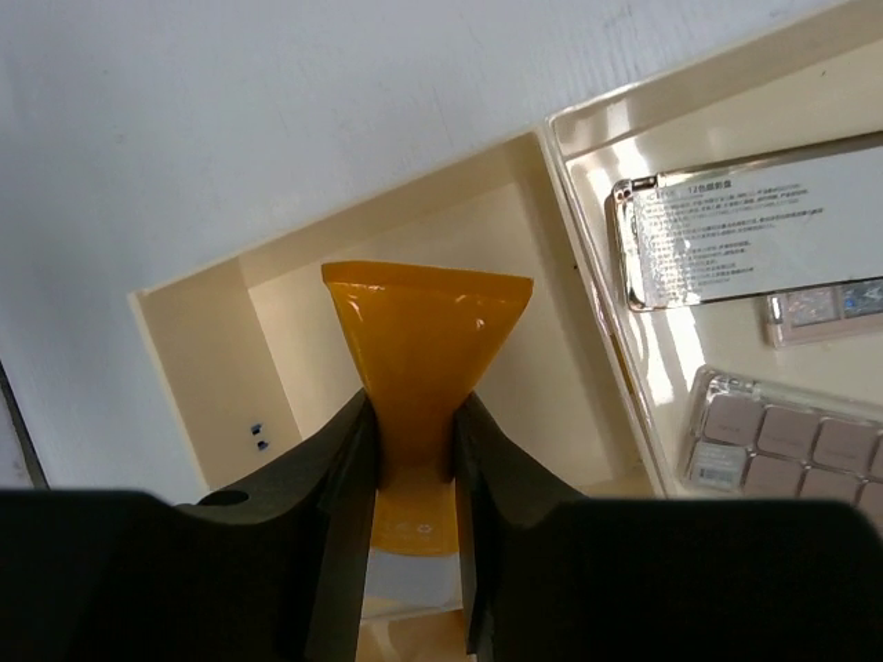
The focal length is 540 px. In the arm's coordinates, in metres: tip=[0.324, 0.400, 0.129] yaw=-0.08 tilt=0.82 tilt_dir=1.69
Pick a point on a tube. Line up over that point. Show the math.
Tube: at (421, 333)
Going straight down, the gripper lands at: (419, 399)
Offset right in the picture ≈ 0.007 m
Offset up in the picture ≈ 0.021 m
Picture right, in the arm's axes = (cos(yaw), sin(yaw)) = (cos(-0.08), sin(-0.08)) = (0.997, -0.080)
Picture up, in the arm's axes = (-sin(yaw), cos(yaw)) = (0.080, 0.997)
Move = offset right * picture right + offset up * picture up = 0.007 * (0.997, -0.080) + 0.021 * (0.080, 0.997) = (0.009, 0.020) m
New position = tip + move = (0.324, 0.400) + (0.009, 0.020) = (0.333, 0.420) m
Distance to move = sqrt(0.009^2 + 0.020^2) = 0.022 m
Lined up before moving (within 0.02 m)? 0.022 >= 0.02, so no
